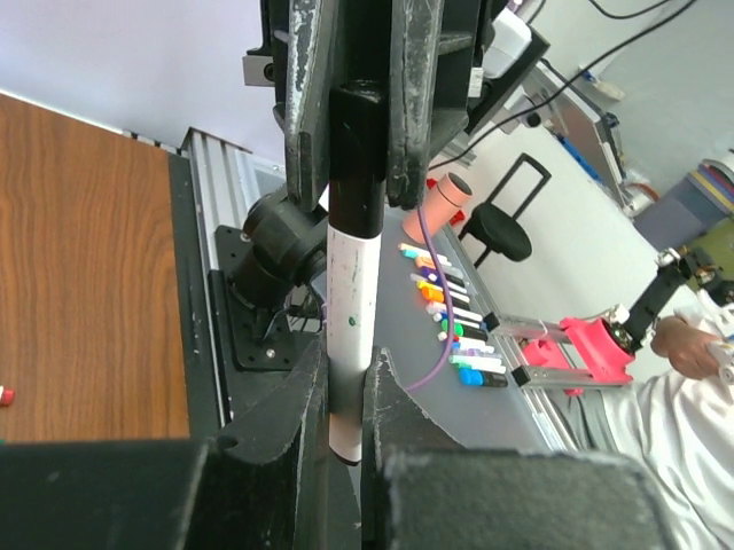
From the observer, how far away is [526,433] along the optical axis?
681 mm

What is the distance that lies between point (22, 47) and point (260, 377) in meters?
0.47

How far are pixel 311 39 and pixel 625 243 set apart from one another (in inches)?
92.74

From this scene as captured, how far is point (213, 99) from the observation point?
0.62 meters

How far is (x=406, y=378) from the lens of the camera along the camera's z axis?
1.924 ft

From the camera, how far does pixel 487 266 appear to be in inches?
100.38

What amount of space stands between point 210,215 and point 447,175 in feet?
1.41

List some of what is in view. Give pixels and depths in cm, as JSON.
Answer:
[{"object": "white-barrelled pen", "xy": [350, 298], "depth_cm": 10.7}]

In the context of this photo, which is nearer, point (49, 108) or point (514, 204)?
point (49, 108)

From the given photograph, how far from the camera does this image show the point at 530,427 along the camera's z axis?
2.288 ft

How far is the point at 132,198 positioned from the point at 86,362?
8.59 inches

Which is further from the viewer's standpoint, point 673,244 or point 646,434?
point 673,244

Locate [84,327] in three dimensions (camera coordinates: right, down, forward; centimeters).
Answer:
(-24.6, 4.1, 37.5)

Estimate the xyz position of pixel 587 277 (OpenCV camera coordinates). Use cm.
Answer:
(104.9, -0.4, 218.6)

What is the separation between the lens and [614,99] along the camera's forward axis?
2457mm

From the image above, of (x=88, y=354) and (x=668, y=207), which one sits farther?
(x=668, y=207)

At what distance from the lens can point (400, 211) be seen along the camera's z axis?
90.0 centimetres

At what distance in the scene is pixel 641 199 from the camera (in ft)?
7.28
